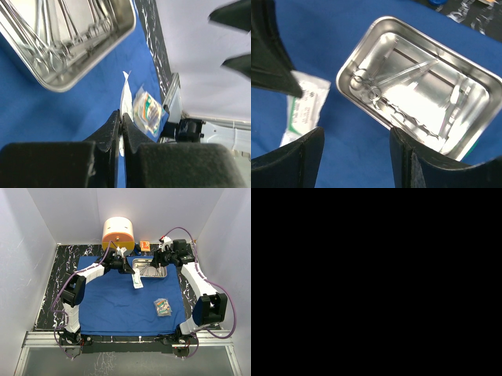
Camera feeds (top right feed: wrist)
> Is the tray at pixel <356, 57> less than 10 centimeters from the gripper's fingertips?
No.
